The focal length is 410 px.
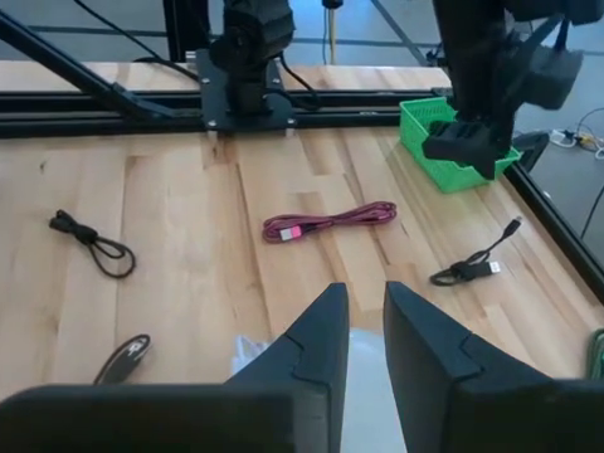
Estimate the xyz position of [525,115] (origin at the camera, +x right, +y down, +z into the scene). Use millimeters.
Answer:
(1369, -682, 2399)

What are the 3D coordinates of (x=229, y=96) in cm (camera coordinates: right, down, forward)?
(-9.8, -17.9, 57.0)

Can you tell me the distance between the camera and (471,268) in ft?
1.502

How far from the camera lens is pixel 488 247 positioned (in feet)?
1.624

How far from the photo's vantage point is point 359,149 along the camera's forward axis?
59.2 cm

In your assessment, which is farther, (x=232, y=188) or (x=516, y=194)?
(x=516, y=194)

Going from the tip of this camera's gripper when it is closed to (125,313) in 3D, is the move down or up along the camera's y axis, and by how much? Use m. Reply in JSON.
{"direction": "down", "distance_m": 0.062}

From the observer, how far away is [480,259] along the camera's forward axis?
1.566ft

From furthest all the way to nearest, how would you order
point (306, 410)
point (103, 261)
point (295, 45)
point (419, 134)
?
point (295, 45), point (419, 134), point (103, 261), point (306, 410)

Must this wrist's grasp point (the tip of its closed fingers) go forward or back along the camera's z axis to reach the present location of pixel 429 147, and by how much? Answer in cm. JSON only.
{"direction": "forward", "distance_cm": 27.0}

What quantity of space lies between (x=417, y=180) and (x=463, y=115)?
0.596ft

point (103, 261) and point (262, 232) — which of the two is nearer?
point (103, 261)

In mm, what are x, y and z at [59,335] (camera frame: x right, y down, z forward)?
(-211, 96, 371)

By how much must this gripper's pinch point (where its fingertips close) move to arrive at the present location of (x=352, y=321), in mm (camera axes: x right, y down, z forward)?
(34, 76, 300)

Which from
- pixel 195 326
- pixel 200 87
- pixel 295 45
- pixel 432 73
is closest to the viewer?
pixel 195 326

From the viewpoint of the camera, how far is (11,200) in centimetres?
46.3

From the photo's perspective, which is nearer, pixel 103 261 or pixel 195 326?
pixel 195 326

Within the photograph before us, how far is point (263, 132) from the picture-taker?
1.947 ft

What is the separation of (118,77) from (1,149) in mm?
202

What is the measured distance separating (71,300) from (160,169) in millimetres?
193

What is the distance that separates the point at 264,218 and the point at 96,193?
0.635ft

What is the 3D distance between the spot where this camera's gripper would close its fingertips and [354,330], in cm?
30.6

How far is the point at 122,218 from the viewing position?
46.3 centimetres

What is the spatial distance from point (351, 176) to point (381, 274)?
159 millimetres

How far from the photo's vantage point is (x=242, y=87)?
547 millimetres

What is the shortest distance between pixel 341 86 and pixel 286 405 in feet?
2.350

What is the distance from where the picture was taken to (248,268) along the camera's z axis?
436mm
